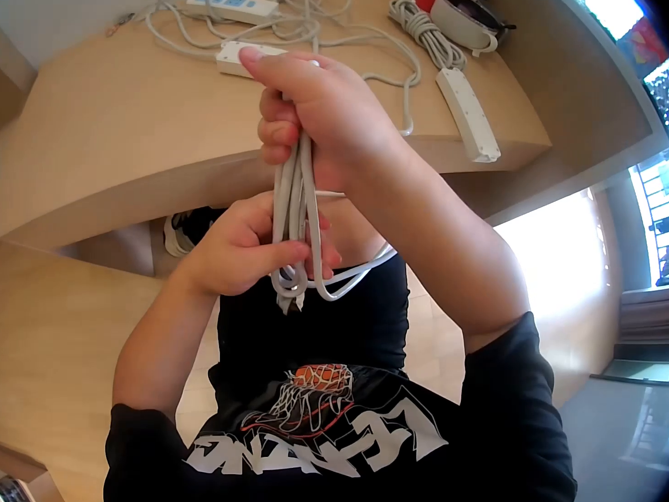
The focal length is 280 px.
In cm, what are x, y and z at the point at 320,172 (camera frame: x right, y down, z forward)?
(-0.9, -5.5, 19.0)

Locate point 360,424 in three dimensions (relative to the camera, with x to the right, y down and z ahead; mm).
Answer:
(31, 165, 232)

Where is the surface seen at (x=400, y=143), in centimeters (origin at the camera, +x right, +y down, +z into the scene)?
(4.3, -6.7, 16.5)

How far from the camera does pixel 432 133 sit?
0.39m

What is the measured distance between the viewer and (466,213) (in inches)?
7.95

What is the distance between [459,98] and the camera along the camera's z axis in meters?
0.38

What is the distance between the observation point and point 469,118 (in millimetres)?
373

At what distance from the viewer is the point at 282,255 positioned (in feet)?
0.74

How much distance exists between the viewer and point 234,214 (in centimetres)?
21.6

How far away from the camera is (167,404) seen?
0.24 m

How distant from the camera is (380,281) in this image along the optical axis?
439 millimetres

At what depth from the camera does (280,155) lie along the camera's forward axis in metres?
0.17

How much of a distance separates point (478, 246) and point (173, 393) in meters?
0.34
